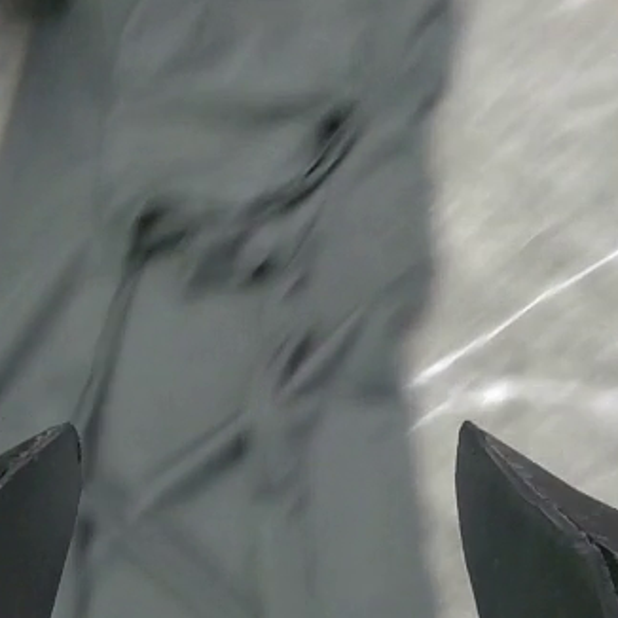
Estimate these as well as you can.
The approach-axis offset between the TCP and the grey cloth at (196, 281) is 0.202 m.
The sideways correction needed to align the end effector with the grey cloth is 0.046 m to the left.
